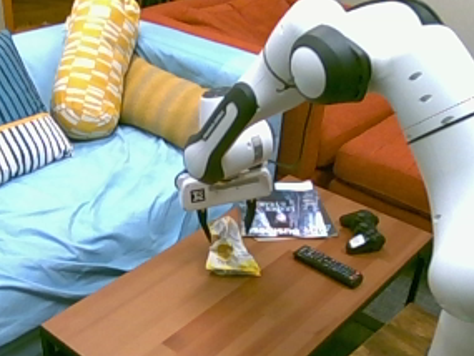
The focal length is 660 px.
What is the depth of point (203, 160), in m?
1.174
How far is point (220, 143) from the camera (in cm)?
112.9
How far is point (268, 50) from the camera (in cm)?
101.2
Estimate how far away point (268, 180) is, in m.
1.383
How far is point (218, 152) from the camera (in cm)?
113.9
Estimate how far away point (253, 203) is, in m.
1.423
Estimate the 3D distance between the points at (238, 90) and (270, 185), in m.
0.376
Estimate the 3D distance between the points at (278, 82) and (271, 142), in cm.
21.7
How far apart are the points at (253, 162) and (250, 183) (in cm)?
16.6
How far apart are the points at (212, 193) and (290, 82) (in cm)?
41.5
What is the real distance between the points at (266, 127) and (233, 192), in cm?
20.9
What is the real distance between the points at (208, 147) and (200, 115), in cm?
14.6
